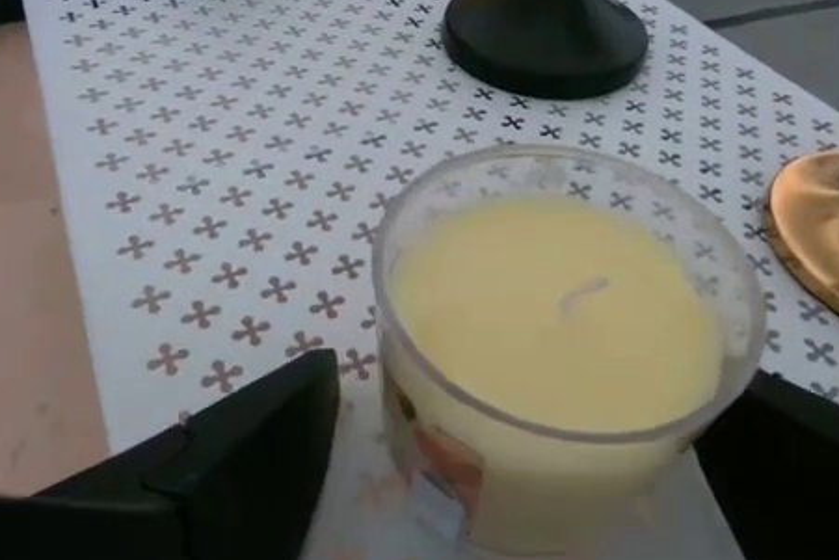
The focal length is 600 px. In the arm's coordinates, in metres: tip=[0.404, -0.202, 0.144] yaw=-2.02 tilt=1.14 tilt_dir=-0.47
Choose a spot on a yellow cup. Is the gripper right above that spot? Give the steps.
Yellow cup: at (555, 358)
Where the gripper would land: (506, 369)
Offset right in the image ~ 0.001 m
Offset up in the image ~ -0.018 m
Image right, in the arm's axes = (cos(yaw), sin(yaw)) = (cos(-2.02), sin(-2.02)) = (-0.434, -0.901)
Image up, in the arm's axes = (-sin(yaw), cos(yaw)) = (0.901, -0.434)
Move = offset right * image right + offset up * image up = 0.001 * (-0.434, -0.901) + (-0.018) * (0.901, -0.434) = (-0.017, 0.007) m
New position = tip + move = (0.404, -0.202) + (-0.017, 0.007) = (0.387, -0.195) m
Length of the move = sqrt((-0.017)**2 + 0.007**2) = 0.018 m
Lined up (within 0.02 m)? 0.018 < 0.02, so yes
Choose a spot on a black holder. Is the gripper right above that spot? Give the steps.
Black holder: at (546, 40)
Where the gripper would land: (506, 369)
Offset right in the image ~ 0.018 m
Offset up in the image ~ 0.113 m
Image right, in the arm's axes = (cos(yaw), sin(yaw)) = (cos(-2.02), sin(-2.02)) = (-0.434, -0.901)
Image up, in the arm's axes = (-sin(yaw), cos(yaw)) = (0.901, -0.434)
Move = offset right * image right + offset up * image up = 0.018 * (-0.434, -0.901) + 0.113 * (0.901, -0.434) = (0.094, -0.065) m
New position = tip + move = (0.404, -0.202) + (0.094, -0.065) = (0.498, -0.267) m
Length of the move = sqrt(0.094**2 + (-0.065)**2) = 0.114 m
Lined up (within 0.02 m)? 0.114 >= 0.02, so no
